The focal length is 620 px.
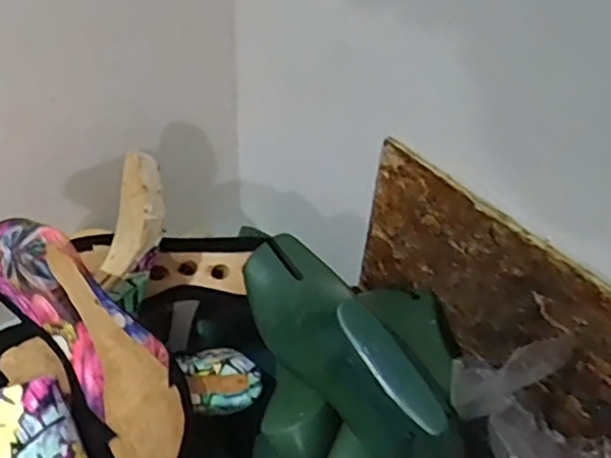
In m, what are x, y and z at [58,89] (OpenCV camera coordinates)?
(-0.246, -0.140, 0.594)

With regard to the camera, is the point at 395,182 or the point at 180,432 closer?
the point at 180,432

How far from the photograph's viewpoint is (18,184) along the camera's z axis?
60.4 centimetres

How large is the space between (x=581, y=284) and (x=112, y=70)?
1.568 ft

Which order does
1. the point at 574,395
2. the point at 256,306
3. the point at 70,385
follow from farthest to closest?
the point at 256,306 → the point at 574,395 → the point at 70,385

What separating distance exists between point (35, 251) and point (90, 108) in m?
0.257

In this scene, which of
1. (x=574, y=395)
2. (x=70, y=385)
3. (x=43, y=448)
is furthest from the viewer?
(x=574, y=395)

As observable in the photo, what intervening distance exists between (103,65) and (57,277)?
288 mm

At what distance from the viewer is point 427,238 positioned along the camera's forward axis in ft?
1.779

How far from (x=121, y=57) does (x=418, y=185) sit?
1.107 feet

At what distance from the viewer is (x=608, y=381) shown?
45.1cm

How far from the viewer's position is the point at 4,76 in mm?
558

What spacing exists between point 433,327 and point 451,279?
44 millimetres

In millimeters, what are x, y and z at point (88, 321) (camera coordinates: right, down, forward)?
(-154, 65, 430)

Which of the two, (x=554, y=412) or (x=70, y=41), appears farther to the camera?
(x=70, y=41)

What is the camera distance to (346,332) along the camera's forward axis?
0.432m

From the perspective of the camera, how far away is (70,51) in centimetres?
59.5

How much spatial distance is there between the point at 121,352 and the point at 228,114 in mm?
372

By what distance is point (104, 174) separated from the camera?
25.66 inches

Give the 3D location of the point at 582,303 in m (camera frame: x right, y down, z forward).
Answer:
(0.187, 0.050, 0.442)

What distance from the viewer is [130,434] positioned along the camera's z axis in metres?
0.440

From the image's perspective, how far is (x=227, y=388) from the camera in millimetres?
504

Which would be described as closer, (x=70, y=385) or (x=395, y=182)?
(x=70, y=385)
